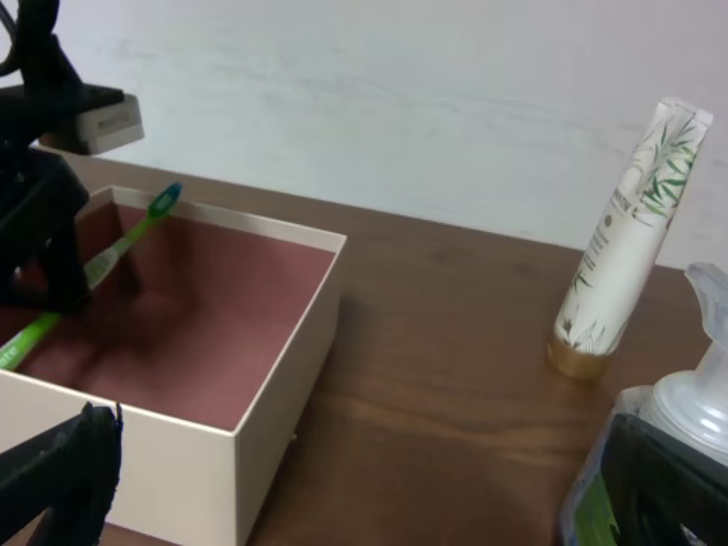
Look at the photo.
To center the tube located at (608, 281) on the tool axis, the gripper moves 16.9 cm to the right and 7.5 cm down.
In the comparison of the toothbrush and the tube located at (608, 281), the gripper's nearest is the toothbrush.
